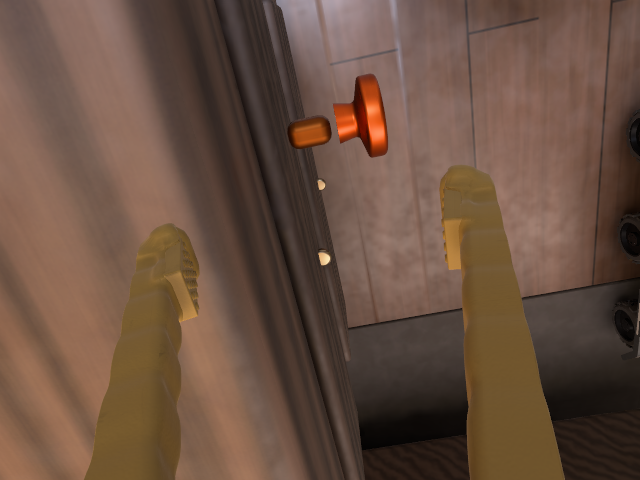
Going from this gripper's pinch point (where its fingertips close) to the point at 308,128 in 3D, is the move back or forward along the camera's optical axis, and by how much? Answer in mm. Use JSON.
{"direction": "forward", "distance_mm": 159}

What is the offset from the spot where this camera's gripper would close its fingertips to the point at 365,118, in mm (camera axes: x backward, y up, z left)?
(-148, 82, -35)

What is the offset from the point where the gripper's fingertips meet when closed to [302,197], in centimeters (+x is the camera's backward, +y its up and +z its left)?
(-28.2, 3.7, 1.6)

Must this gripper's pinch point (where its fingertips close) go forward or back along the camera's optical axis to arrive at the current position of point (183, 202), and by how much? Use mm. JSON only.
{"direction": "forward", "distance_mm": 39}

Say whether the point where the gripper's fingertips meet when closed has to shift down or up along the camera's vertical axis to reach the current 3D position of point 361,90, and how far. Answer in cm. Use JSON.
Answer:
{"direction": "up", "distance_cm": 10.3}

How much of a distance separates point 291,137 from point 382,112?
0.07 m

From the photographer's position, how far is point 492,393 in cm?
7.2

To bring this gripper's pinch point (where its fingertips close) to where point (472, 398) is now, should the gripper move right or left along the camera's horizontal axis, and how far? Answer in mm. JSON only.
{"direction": "right", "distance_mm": 28}

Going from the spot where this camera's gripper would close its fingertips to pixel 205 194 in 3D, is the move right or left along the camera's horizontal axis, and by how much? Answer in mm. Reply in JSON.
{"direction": "left", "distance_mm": 55}

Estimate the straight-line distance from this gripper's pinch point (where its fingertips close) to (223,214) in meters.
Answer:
0.07

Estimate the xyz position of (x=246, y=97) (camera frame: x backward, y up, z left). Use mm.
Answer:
(-315, 102, 53)

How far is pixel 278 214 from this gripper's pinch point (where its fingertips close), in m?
0.18

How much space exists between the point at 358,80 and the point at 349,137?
43 millimetres

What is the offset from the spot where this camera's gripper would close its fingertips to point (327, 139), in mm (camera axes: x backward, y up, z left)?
(-164, 71, -8)

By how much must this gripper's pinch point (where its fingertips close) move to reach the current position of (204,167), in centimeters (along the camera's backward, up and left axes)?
(-4.2, 2.9, 5.5)

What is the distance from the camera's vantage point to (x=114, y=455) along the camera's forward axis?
3.05 inches

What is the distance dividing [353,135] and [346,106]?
23 mm

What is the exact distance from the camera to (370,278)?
3.664 feet

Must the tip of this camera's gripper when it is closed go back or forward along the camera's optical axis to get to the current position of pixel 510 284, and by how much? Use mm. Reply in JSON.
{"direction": "back", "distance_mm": 76}

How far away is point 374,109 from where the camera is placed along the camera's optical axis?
31.8cm
